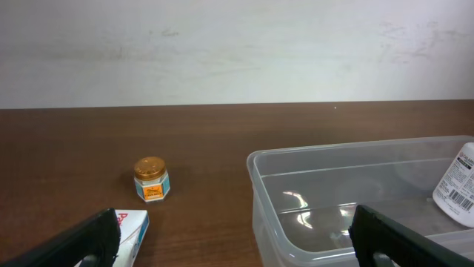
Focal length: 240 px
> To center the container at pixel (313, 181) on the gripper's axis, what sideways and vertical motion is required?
right: 3.7 inches; down: 4.3 inches
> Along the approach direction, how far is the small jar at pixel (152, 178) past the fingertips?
approx. 7.0 inches
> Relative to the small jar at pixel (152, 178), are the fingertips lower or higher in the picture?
lower
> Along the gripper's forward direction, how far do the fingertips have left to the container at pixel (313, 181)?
approx. 6.7 inches
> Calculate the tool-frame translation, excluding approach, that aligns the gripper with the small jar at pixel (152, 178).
left: 4.3 inches; down: 4.4 inches
